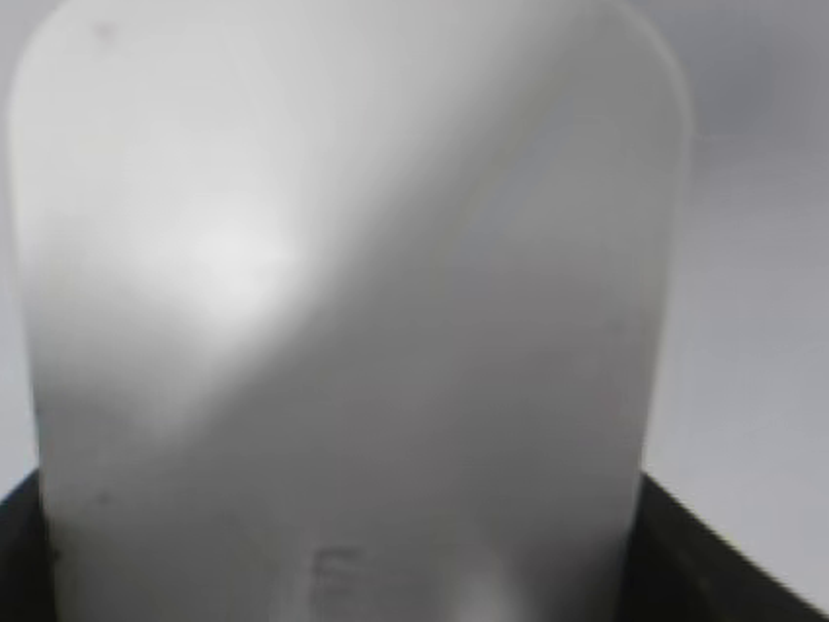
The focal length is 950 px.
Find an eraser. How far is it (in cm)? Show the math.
Pixel: (346, 275)
Endpoints: (34, 394), (650, 394)
Size in pixels = 650 − 34 = 616 px
Actual size ≈ 6.1 cm
Depth = focal length × actual size ÷ size in pixels = 950 × 6.1 ÷ 616 = 9.4 cm
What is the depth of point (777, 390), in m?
0.223
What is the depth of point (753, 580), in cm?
8.9
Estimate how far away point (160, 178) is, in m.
0.089
